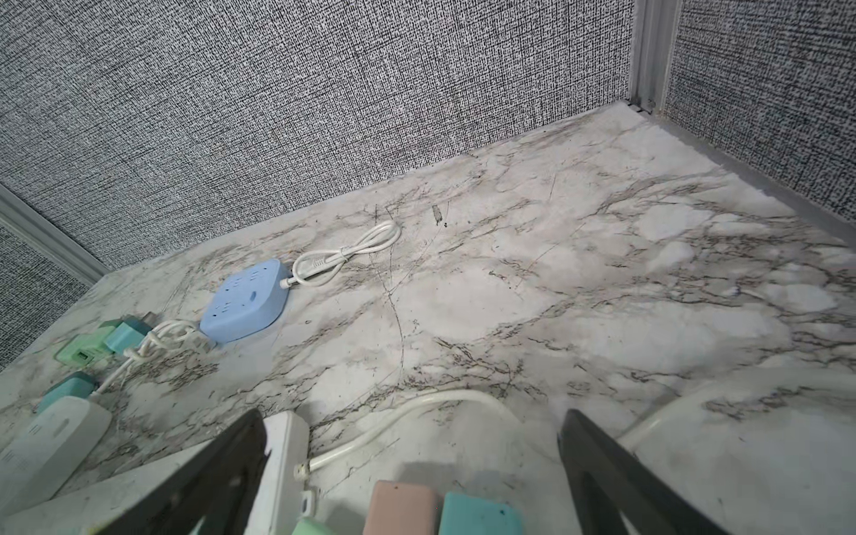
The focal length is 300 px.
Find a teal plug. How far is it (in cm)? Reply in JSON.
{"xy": [482, 514], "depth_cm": 15.9}
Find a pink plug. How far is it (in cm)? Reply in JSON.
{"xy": [403, 507], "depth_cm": 17.3}
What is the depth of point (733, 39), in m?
0.332
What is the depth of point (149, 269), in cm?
65.5
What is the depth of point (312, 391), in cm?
27.9
